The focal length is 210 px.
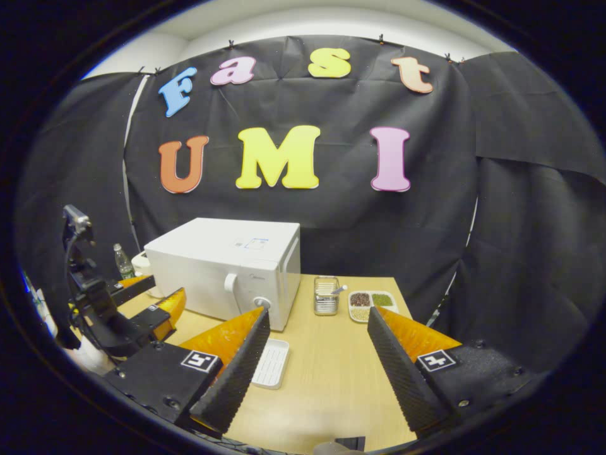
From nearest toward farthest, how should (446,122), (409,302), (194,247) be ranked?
(194,247), (446,122), (409,302)

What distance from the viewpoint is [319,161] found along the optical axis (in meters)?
0.791

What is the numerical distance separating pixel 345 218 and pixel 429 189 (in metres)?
0.394

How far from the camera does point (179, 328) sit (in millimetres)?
462

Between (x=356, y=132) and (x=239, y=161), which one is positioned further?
(x=239, y=161)

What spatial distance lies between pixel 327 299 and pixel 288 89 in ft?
3.188

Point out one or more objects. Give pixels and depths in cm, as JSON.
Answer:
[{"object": "microwave", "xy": [226, 268], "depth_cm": 43.2}, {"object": "white ribbed tray", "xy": [271, 362], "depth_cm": 37.9}, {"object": "metal utensil holder", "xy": [324, 295], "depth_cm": 60.0}]

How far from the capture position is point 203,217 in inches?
36.25

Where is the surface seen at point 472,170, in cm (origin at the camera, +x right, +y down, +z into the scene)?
(75.0, -29.7, 62.0)

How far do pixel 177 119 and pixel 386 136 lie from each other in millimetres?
1017

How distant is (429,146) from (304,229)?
0.684 metres

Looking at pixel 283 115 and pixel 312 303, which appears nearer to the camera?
pixel 312 303

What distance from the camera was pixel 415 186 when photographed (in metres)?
0.718

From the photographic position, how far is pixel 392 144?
2.246ft

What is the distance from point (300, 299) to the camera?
663mm

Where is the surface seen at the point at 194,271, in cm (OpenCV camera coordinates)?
(-28.4, 12.6, 45.6)

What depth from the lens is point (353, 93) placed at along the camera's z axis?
659 mm

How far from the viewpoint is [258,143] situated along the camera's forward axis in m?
0.800
